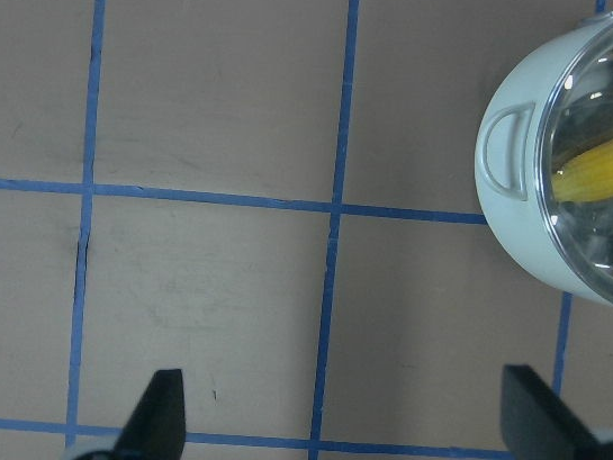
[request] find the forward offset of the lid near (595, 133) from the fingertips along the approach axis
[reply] 31.9 cm.
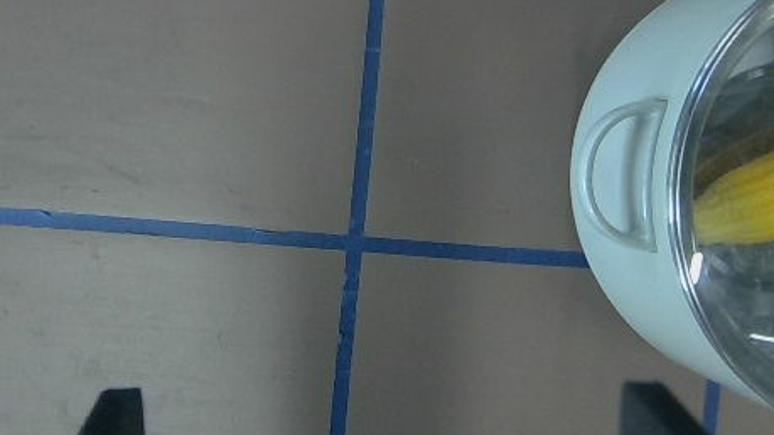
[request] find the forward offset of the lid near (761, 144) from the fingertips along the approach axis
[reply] 29.0 cm.
